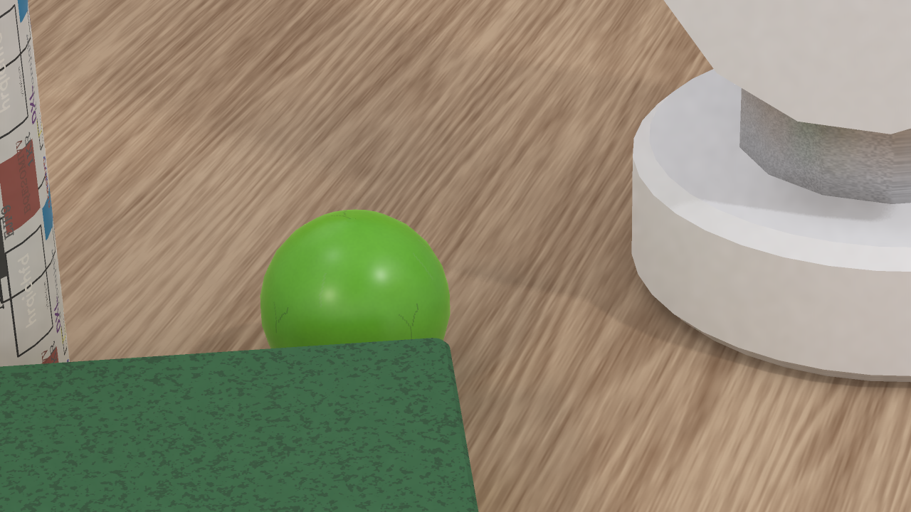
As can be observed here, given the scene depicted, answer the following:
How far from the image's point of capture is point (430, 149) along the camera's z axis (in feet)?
2.221

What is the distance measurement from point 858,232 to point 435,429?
4.86 inches

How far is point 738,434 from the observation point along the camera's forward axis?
54.4 cm

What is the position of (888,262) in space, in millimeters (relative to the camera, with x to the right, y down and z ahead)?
(96, 2, 545)

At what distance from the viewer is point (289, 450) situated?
479 millimetres

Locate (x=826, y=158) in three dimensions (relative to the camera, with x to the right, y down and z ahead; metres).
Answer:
(0.086, -0.022, 0.565)

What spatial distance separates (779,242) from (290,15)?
25.6cm

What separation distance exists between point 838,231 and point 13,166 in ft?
0.604

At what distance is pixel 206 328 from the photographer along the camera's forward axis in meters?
0.592

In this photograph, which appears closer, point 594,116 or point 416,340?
point 416,340

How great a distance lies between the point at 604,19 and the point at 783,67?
21.8 centimetres

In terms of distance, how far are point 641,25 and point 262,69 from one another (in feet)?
0.385

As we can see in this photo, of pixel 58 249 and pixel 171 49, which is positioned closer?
pixel 58 249

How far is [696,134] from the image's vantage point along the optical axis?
1.969ft

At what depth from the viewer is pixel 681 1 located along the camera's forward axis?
54.3 cm

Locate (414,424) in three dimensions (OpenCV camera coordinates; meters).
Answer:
(-0.008, 0.034, 0.486)

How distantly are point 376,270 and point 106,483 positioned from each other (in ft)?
0.303

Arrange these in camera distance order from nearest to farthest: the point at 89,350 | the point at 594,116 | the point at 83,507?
the point at 83,507 < the point at 89,350 < the point at 594,116

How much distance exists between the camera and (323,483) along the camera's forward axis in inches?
18.46

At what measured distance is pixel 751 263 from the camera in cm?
55.7

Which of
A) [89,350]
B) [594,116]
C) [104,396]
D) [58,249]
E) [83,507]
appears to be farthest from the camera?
[594,116]

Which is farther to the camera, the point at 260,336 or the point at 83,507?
the point at 260,336

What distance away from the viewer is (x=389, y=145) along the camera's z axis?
68.0 cm
